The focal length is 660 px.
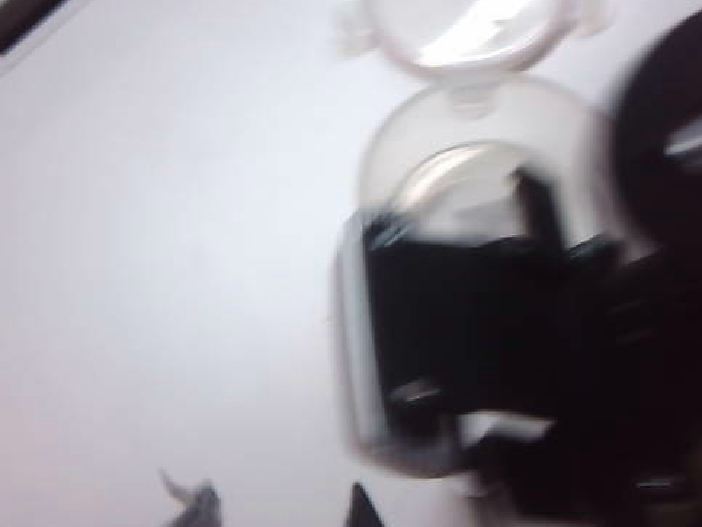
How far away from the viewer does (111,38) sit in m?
0.536

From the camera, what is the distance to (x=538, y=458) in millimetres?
204

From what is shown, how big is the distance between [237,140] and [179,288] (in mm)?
119

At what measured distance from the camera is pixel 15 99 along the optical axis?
0.532m

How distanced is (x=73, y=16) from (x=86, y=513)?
1.280 feet

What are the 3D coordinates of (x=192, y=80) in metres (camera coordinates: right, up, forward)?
(-0.124, 0.143, 0.513)

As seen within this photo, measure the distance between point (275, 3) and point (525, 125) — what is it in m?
0.223

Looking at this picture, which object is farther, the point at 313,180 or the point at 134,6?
the point at 134,6

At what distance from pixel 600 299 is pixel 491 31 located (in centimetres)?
34.1

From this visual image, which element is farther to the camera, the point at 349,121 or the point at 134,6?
the point at 134,6

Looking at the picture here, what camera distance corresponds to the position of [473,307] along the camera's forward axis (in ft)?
0.617

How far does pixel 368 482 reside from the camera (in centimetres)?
40.8

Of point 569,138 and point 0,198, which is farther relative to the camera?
point 0,198

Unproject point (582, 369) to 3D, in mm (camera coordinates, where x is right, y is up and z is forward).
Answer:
(70, -32, 200)

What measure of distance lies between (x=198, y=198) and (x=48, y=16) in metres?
0.224

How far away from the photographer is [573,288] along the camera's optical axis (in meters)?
0.208

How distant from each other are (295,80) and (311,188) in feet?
0.299

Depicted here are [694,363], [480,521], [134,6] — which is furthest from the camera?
[134,6]

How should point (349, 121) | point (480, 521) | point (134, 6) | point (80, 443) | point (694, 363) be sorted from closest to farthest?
point (694, 363)
point (480, 521)
point (80, 443)
point (349, 121)
point (134, 6)

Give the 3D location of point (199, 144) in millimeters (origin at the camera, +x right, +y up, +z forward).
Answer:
(-114, 90, 496)

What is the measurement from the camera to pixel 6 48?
547 mm

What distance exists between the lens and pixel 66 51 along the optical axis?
538mm

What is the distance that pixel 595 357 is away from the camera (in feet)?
0.654
